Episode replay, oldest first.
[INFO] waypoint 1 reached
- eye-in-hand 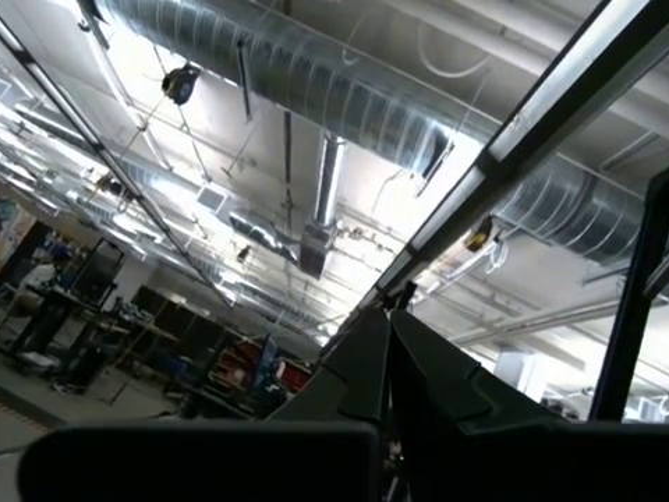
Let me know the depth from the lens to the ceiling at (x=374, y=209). ~12.6 feet
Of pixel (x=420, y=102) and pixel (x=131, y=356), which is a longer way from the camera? Pixel (x=131, y=356)
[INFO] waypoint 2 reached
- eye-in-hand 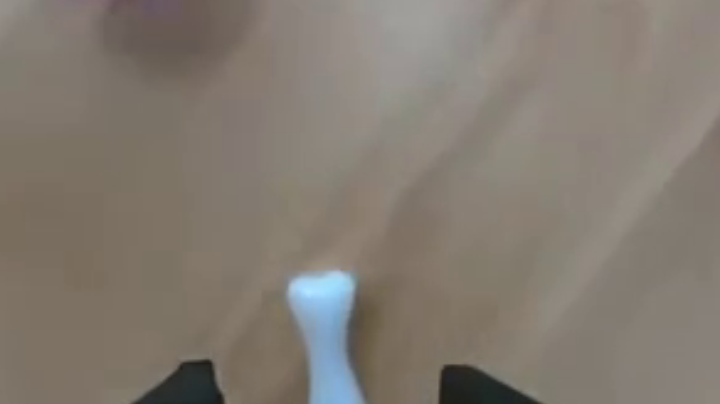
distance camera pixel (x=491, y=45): ~0.4 feet
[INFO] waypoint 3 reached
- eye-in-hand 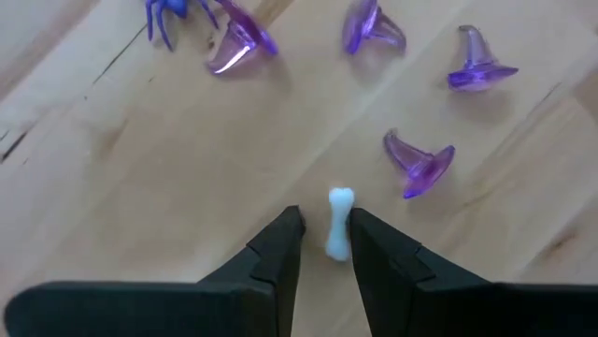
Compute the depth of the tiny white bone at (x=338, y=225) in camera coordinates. ~0.4 feet
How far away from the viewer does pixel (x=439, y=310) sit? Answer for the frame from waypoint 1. ~16.6 feet
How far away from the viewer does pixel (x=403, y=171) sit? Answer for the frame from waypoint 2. ~0.4 feet
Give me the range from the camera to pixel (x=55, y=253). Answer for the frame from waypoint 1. ~17.7 feet
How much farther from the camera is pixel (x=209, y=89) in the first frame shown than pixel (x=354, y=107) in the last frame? 11.0 feet
